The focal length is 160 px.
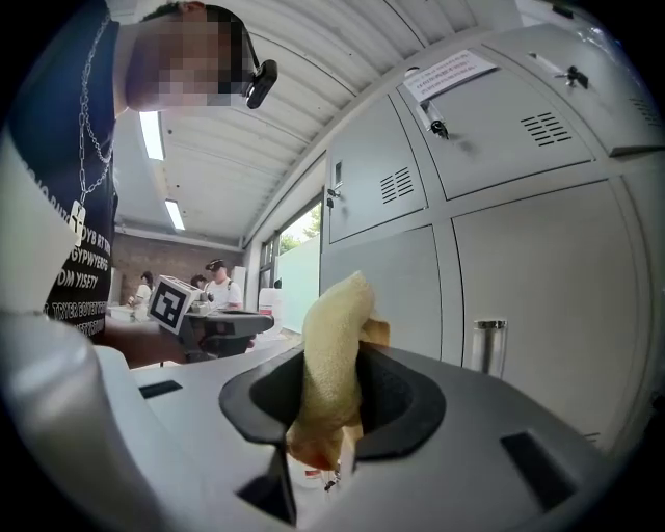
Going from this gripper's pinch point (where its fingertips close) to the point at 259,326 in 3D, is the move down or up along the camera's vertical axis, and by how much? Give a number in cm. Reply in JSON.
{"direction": "down", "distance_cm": 5.4}

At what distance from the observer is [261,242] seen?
3864 millimetres

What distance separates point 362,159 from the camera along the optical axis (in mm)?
370

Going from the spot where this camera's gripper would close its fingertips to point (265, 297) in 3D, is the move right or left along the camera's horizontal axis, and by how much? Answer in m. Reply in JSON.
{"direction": "left", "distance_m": 0.701}

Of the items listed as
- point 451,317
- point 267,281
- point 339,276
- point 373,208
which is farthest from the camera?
point 267,281

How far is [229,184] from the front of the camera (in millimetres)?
2088

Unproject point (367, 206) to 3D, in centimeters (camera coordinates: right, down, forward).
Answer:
(7.7, -13.2, 33.7)

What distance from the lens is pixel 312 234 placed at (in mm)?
2115

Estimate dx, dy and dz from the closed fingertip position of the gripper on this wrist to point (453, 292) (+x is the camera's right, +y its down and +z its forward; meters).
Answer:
(0.173, -0.015, 0.078)

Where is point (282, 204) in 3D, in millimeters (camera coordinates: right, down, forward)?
(-784, -930, 2248)

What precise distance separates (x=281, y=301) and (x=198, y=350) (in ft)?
4.764

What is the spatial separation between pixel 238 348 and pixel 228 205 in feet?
10.902

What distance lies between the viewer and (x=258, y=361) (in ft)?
0.221

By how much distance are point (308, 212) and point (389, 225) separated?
2.178 m

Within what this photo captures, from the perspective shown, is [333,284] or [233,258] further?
[233,258]

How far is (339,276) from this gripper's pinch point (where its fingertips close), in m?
0.266

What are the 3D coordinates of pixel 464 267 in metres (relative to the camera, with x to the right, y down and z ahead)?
(0.180, 0.004, 0.177)

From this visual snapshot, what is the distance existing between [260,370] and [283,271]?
2.835 meters

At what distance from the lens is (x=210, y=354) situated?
211mm

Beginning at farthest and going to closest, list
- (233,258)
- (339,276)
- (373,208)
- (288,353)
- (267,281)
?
(233,258), (267,281), (339,276), (373,208), (288,353)

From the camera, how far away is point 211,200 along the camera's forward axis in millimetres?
2384

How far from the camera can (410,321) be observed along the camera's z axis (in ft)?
0.740

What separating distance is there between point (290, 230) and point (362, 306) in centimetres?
285.0

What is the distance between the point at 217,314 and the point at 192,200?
3.486 m

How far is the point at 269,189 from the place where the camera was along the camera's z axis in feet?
7.715

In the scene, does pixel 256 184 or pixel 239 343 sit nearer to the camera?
pixel 239 343

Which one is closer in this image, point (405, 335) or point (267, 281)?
point (405, 335)
